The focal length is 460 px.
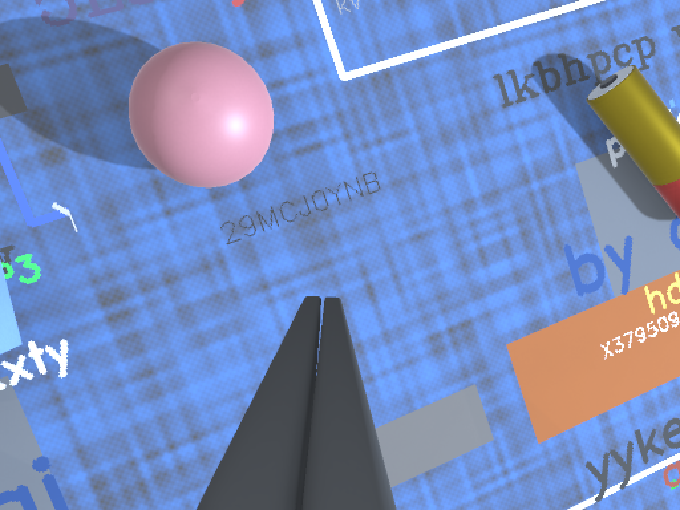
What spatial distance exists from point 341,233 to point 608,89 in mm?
107

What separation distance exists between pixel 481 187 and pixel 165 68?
0.113 metres

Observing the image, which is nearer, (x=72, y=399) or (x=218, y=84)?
(x=218, y=84)

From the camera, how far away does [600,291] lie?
7.16 inches

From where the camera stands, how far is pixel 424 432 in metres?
0.171

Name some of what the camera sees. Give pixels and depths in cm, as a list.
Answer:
- ball (201,114): 11.5 cm
- battery (642,129): 16.5 cm

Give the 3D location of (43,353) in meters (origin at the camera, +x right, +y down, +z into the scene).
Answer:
(-0.094, 0.031, 0.146)

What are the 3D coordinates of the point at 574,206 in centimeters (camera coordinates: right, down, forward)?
(9.0, -1.9, 17.8)

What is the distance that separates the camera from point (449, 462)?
0.567 ft

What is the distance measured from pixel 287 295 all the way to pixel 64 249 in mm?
72

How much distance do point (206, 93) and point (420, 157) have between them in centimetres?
8.1

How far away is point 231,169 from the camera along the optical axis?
0.416ft

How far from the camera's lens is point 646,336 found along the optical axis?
0.612ft

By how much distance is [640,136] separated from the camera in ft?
0.545

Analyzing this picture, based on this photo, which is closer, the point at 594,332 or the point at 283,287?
the point at 283,287

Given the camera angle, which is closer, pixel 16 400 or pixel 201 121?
pixel 201 121

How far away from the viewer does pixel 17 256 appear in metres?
0.144

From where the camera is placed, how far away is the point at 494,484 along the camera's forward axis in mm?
177
